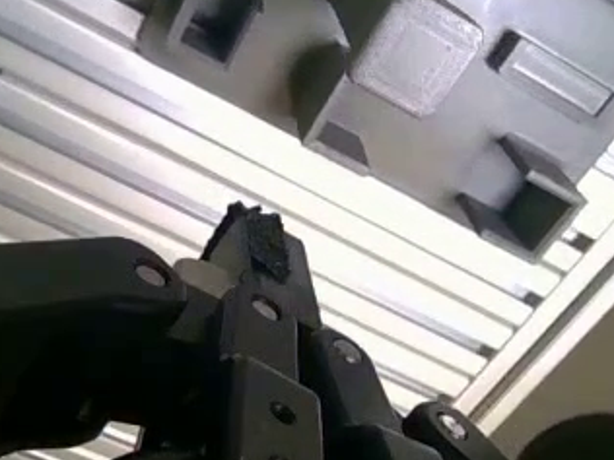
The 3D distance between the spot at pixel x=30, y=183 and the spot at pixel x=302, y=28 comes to 15.1 centimeters.
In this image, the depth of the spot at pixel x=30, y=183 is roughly 37.0 centimeters.
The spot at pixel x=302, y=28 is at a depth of 34.3 centimeters.
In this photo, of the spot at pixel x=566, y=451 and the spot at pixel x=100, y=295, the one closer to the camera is the spot at pixel x=100, y=295.
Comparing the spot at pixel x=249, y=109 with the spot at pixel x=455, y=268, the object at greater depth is the spot at pixel x=455, y=268.
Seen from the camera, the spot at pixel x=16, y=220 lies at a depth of 37.9 centimeters.
